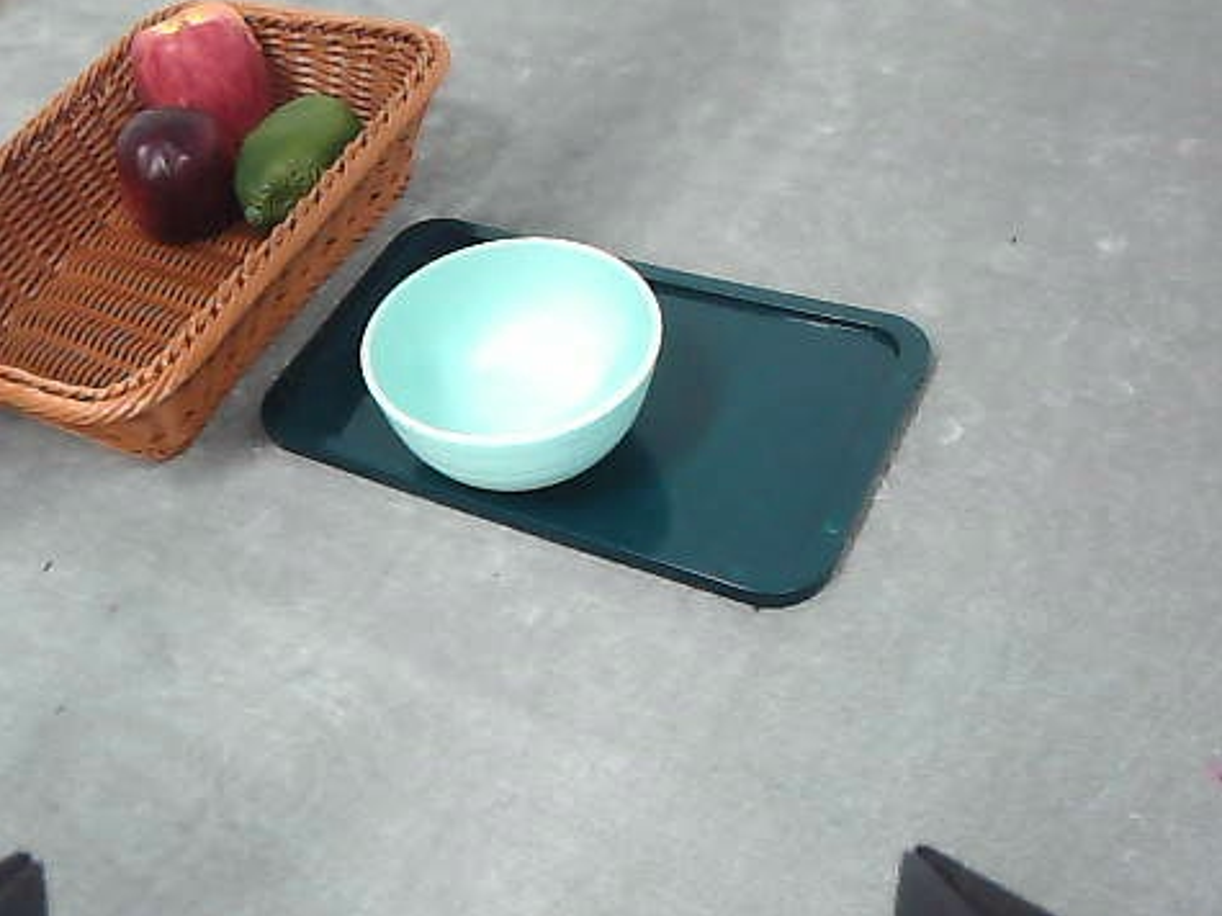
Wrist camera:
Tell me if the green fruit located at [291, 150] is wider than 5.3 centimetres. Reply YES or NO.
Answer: NO
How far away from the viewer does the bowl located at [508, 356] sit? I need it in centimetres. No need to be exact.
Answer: 51 centimetres
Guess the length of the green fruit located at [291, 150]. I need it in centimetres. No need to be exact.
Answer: 7 centimetres
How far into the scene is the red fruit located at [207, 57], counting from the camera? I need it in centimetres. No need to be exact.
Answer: 59 centimetres
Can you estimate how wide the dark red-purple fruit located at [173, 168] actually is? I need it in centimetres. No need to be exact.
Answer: 5 centimetres
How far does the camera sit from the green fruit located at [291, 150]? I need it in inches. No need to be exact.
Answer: 22 inches
